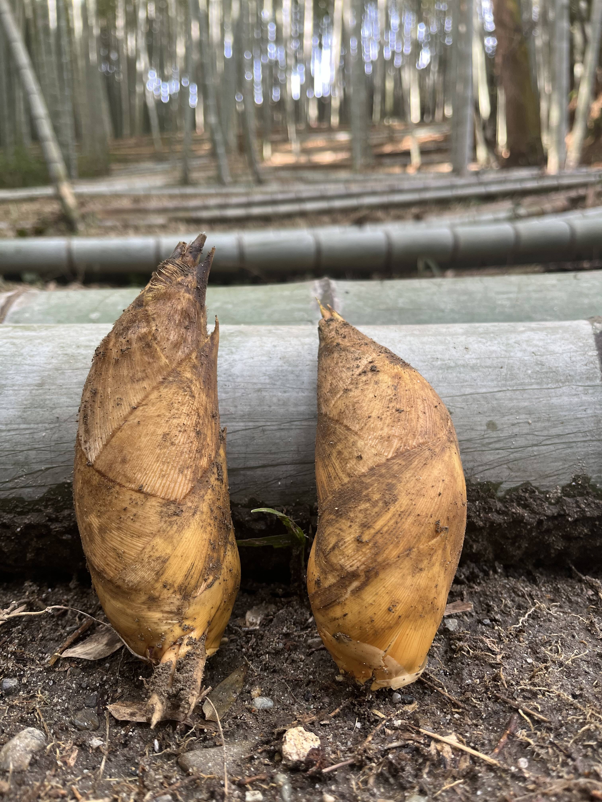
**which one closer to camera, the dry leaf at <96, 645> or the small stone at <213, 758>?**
The small stone is closest.

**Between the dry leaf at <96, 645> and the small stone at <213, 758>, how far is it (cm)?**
My estimate is 13.4 centimetres.

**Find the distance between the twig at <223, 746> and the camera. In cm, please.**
Somewhere near 44.4 centimetres.

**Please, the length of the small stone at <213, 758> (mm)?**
Roughly 43 millimetres.

